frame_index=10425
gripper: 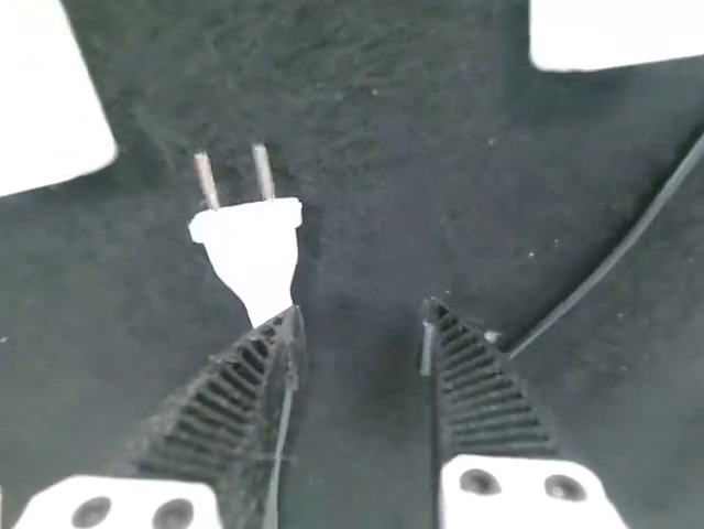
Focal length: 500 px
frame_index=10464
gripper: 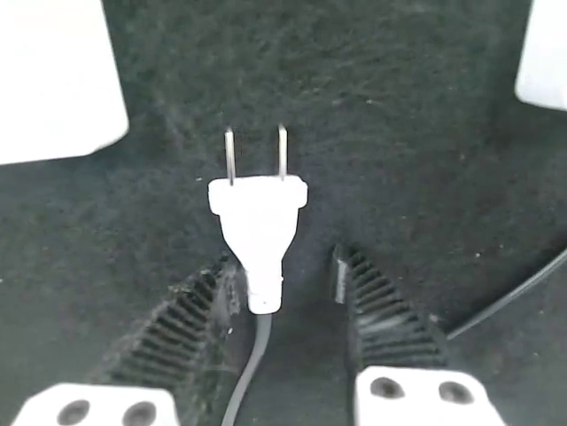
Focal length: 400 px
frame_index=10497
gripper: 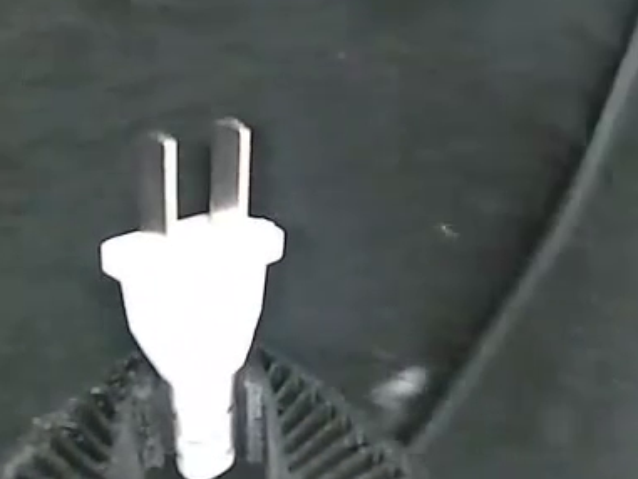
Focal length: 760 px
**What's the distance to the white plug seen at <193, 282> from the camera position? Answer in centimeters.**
Approximately 9.9 cm

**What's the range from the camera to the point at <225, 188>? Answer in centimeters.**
Approximately 10.3 cm

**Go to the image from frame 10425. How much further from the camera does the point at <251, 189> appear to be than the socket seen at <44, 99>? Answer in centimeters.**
Approximately 2.1 cm

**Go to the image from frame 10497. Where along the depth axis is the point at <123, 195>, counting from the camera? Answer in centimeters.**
Approximately 10.8 cm

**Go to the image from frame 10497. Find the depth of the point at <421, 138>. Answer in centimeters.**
Approximately 12.1 cm

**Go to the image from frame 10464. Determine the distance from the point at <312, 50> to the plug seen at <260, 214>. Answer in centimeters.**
Approximately 4.1 cm

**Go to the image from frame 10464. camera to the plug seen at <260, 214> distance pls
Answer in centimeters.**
Approximately 10.0 cm

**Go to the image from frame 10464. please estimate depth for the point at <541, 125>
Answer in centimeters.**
Approximately 10.4 cm

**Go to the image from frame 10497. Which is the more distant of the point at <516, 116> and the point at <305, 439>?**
The point at <516, 116>

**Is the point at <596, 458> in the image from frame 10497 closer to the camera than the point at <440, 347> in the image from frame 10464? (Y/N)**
N

